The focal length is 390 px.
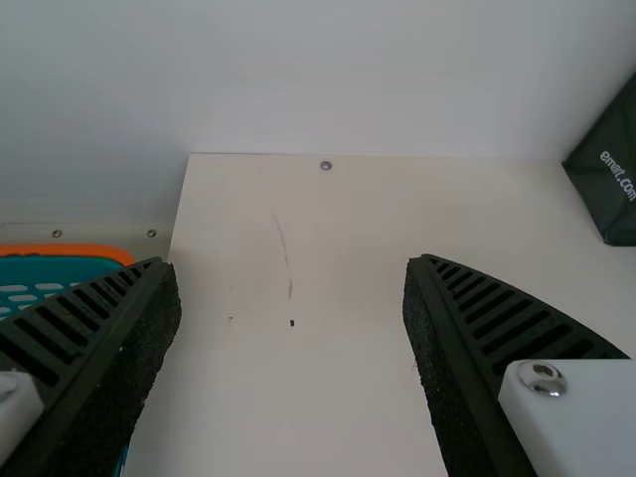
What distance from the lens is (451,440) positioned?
0.259 feet

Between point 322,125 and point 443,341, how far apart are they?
15.64 inches

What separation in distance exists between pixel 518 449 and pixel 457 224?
1.321 ft

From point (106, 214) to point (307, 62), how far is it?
0.382 metres

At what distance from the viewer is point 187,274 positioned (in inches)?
15.23

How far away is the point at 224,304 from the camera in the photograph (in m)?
0.371

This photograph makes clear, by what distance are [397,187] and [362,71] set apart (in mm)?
141

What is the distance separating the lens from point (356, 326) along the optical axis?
1.202 feet

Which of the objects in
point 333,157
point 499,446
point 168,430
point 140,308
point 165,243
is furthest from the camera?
point 165,243

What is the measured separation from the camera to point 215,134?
45.7cm

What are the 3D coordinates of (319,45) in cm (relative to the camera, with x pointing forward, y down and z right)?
(37.2, -18.0, 0.1)

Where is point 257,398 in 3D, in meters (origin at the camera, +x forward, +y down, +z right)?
(0.326, 0.141, -0.051)

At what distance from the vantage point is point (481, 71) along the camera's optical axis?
400 mm

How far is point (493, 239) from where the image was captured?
0.431 m

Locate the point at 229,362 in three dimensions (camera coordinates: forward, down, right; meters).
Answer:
(0.342, 0.115, -0.079)

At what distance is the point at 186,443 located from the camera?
0.304 metres

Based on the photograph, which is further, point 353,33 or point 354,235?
point 354,235

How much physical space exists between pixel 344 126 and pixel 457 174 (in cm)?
15.5

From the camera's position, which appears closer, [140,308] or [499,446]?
[499,446]

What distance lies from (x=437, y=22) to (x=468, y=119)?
13.0 cm

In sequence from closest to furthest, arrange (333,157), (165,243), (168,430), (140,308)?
1. (140,308)
2. (168,430)
3. (333,157)
4. (165,243)

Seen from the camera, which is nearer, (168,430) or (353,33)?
(168,430)

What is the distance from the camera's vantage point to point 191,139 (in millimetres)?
461
